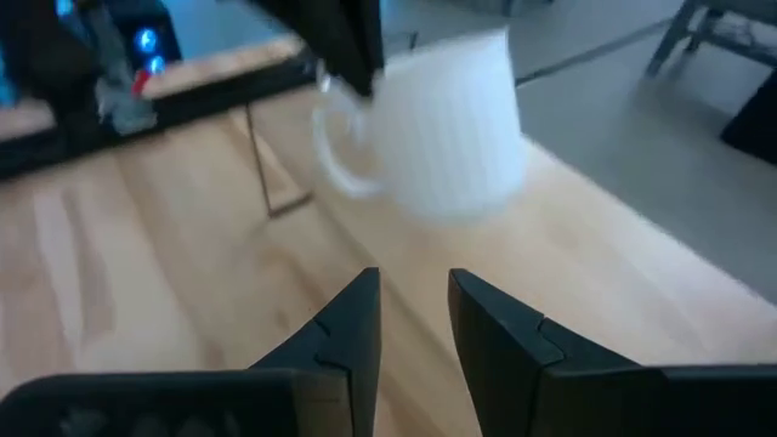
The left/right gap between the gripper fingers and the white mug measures 0.014 meters to the right.
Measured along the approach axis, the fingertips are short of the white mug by 0.093 meters.
